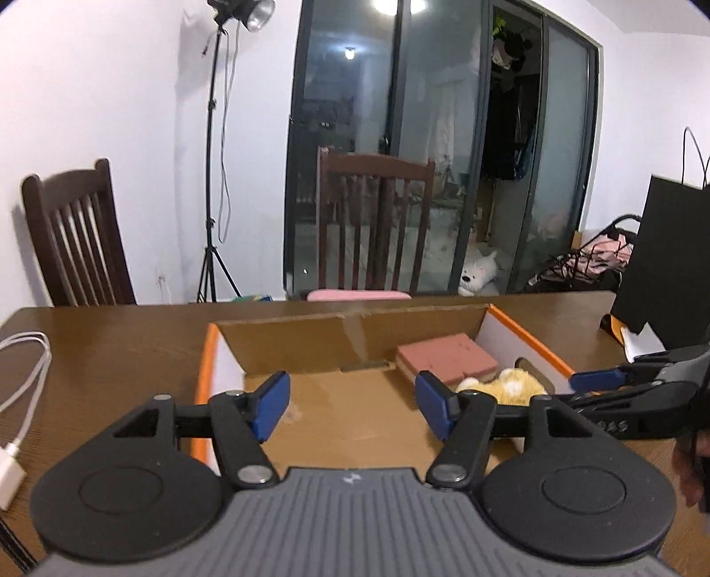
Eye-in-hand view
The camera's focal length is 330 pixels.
### the camera and the open cardboard box near x=311, y=342 more than 10 centimetres apart?
[A] Yes
[B] No
[A]

### Distance of the pink sponge near x=446, y=357 from the lens?
[A] 9.8 centimetres
[B] 18.5 centimetres
[C] 5.2 centimetres
[D] 34.7 centimetres
[D]

### Camera-to-pixel x=141, y=178 range?
[A] 289.8 centimetres
[B] 171.9 centimetres
[C] 60.5 centimetres
[D] 102.0 centimetres
[D]

### How far is pixel x=569, y=326 from me, looking through this camera?
[A] 34.6 centimetres
[B] 50.4 centimetres
[B]

